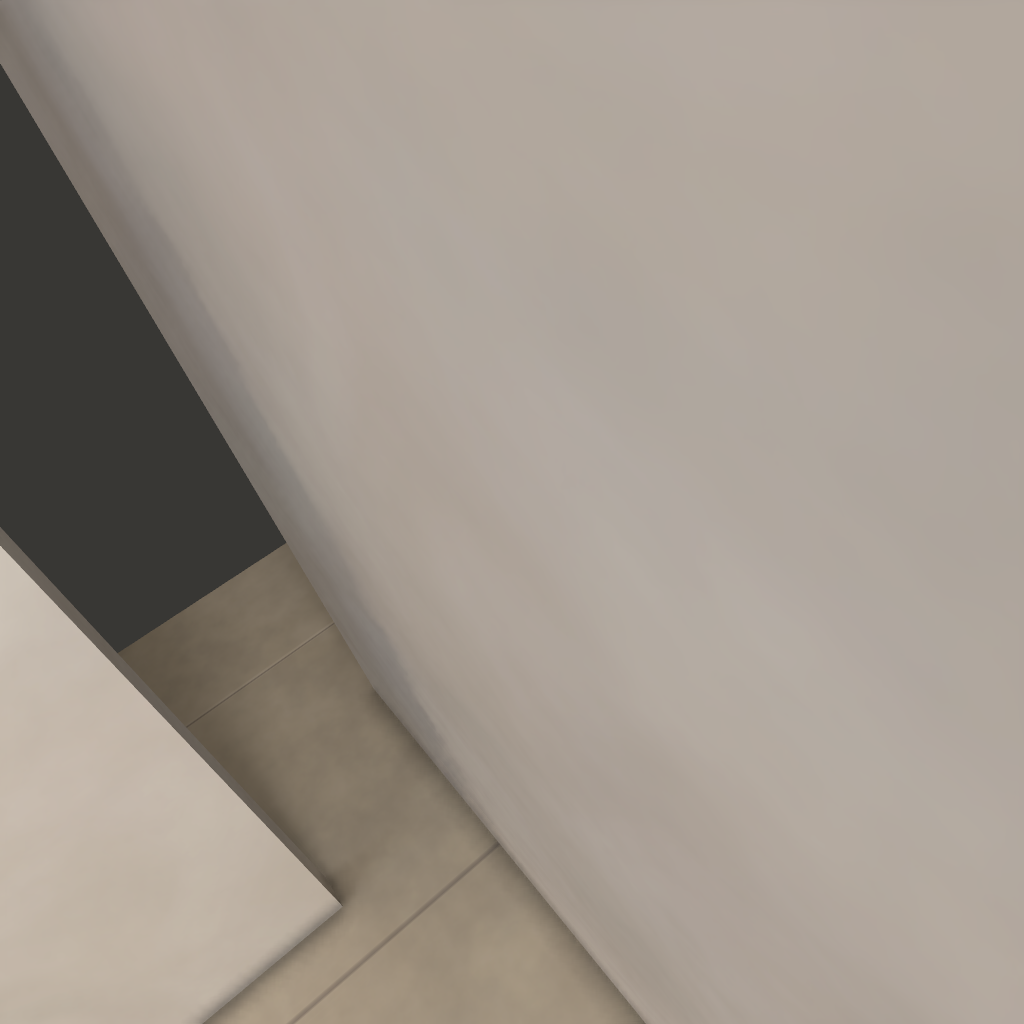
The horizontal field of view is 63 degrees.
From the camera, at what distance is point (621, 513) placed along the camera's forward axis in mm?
266

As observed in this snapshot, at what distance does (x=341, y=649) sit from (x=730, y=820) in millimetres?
1367

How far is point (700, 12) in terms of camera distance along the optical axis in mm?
135

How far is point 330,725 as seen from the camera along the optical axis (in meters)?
1.520

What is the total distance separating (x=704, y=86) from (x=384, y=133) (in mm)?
133

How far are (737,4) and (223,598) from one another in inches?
72.27

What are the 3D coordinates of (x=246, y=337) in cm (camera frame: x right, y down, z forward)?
(-19.1, -12.6, 60.0)

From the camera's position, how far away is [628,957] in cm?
85.2

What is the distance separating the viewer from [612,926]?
0.817 meters

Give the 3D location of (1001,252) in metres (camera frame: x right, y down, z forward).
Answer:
(0.069, -0.037, 0.118)

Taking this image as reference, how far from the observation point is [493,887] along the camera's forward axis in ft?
4.093

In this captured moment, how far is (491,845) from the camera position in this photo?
1.294 m

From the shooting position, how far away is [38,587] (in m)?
0.751

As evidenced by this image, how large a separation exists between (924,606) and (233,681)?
5.357 feet

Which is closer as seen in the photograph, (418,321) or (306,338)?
(418,321)

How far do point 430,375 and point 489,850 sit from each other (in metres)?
1.115

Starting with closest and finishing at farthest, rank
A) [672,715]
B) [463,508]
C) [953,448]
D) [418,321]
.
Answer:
[953,448] < [418,321] < [672,715] < [463,508]

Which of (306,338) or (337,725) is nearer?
(306,338)

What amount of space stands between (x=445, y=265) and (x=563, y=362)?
0.057m

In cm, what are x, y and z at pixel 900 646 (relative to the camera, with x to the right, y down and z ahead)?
(8.8, 3.0, 18.9)

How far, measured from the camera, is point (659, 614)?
28.8cm

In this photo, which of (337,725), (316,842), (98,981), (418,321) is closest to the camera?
(418,321)

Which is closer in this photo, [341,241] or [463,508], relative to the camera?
[341,241]
